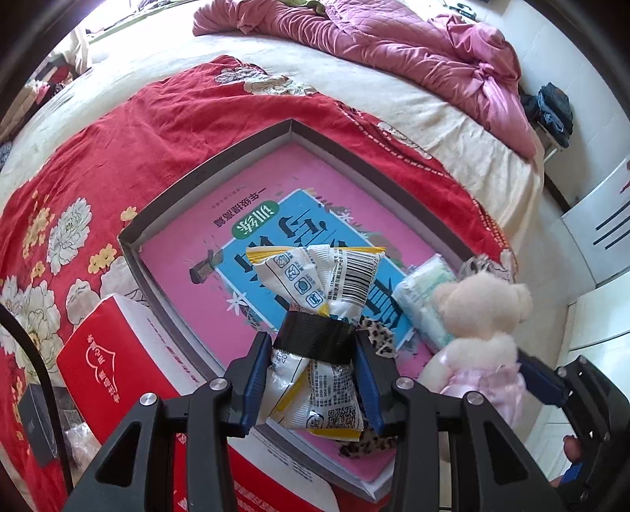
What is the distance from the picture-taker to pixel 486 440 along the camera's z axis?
0.157ft

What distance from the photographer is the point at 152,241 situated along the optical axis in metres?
0.19

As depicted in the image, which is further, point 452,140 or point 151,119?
point 452,140

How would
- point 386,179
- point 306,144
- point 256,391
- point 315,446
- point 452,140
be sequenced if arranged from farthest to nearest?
point 452,140 > point 306,144 > point 386,179 > point 315,446 > point 256,391

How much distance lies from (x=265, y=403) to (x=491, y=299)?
0.12 metres

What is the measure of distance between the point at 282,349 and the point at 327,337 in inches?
0.82

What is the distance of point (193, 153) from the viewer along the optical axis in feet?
0.79

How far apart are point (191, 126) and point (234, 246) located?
213 millimetres

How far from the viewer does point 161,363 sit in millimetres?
100

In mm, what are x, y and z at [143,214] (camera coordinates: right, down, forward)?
(-154, -56, 177)

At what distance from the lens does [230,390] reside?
3.00 inches

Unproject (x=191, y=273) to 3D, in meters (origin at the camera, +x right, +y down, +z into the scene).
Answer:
(-0.104, -0.001, 0.190)

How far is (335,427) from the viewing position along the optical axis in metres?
0.10

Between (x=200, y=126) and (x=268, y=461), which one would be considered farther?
(x=200, y=126)

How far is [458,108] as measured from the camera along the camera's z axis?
38.5 centimetres

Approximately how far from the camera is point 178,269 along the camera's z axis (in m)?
0.19

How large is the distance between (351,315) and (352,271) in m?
0.02

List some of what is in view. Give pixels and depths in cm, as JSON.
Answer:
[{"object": "soft pale-green tissue pack", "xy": [423, 299], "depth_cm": 17.8}, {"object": "shallow grey-walled box lid", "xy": [221, 162], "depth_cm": 21.3}, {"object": "red floral blanket", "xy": [130, 130], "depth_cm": 25.9}]
